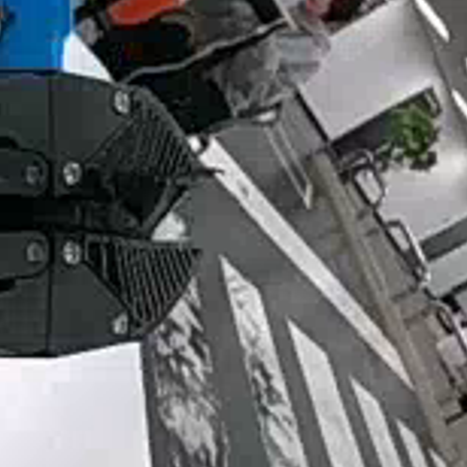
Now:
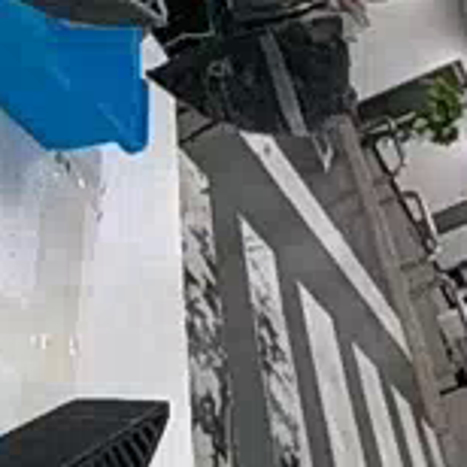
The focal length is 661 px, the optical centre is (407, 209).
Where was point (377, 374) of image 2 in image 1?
[379, 408]
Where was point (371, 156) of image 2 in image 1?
[352, 190]
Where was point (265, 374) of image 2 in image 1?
[262, 418]
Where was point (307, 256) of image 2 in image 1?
[295, 292]
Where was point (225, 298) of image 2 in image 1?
[213, 344]
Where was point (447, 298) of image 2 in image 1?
[443, 325]
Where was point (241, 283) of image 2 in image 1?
[228, 325]
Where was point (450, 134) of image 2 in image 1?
[428, 160]
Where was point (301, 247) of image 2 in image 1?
[288, 284]
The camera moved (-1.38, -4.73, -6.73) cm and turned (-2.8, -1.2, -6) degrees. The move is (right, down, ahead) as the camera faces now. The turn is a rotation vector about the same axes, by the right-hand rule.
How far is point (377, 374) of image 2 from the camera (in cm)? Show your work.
In image 1: (379, 408)
Lens distortion: small
With the camera's turn undone = (379, 408) rotated by (2.8, 1.2, 6) degrees = (374, 370)
Shift in y = 370 - 374 = -4 px, too small to triangulate
Estimated depth: about 522.7 cm
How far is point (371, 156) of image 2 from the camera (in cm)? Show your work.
In image 1: (352, 190)
Lens distortion: small
With the camera's turn undone = (352, 190) rotated by (2.8, 1.2, 6) degrees = (370, 153)
Shift in y = 153 - 156 = -3 px, too small to triangulate
Estimated depth: about 880.6 cm
